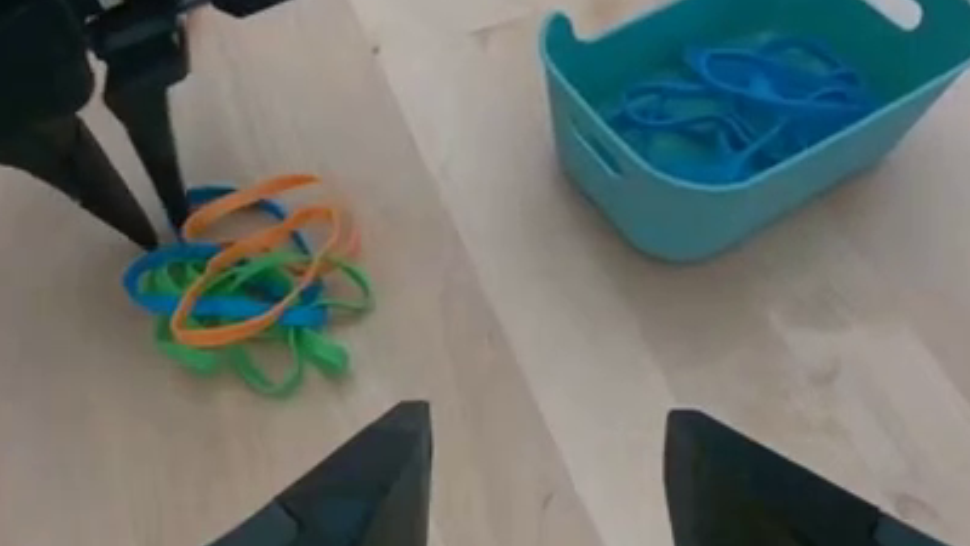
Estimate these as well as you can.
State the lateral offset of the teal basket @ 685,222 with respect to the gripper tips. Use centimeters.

right 5.9 centimeters

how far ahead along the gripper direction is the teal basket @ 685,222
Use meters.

0.167 meters

